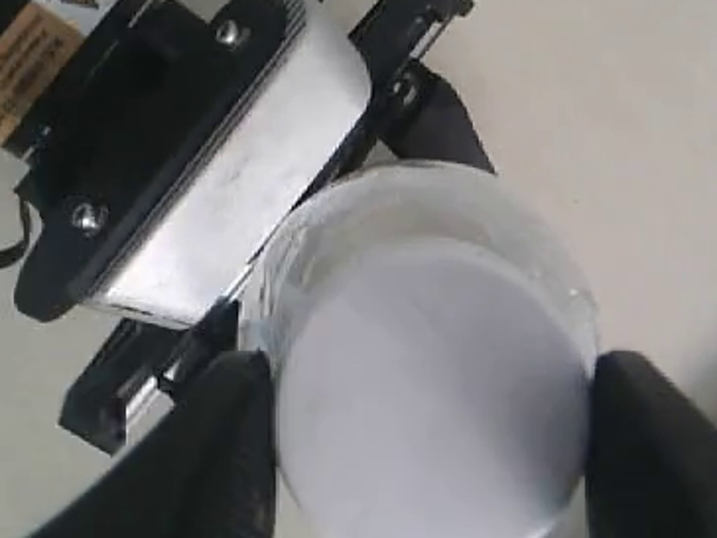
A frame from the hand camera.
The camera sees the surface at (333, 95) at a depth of 18.7cm.
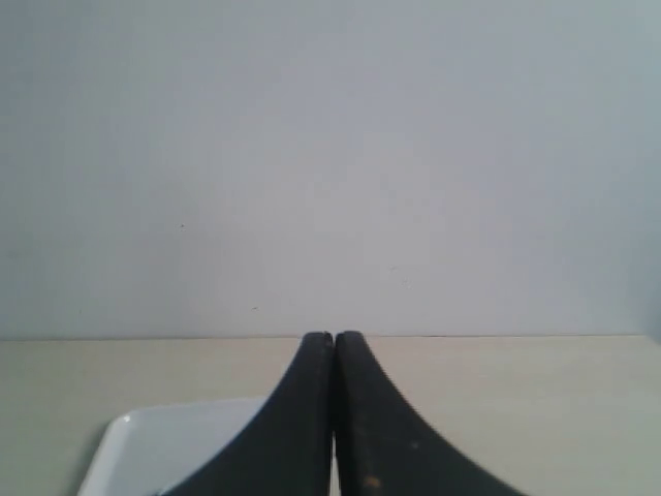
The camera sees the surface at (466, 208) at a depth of 66.2cm.
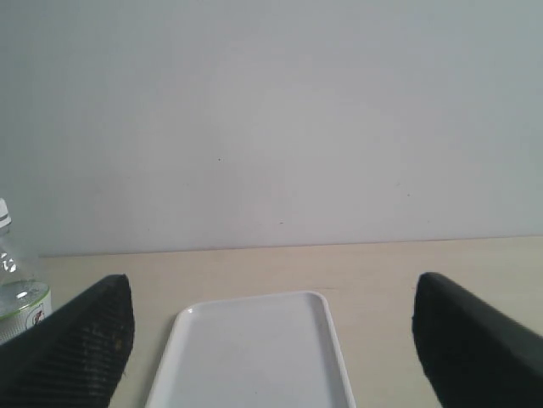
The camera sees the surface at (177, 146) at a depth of 66.8cm.
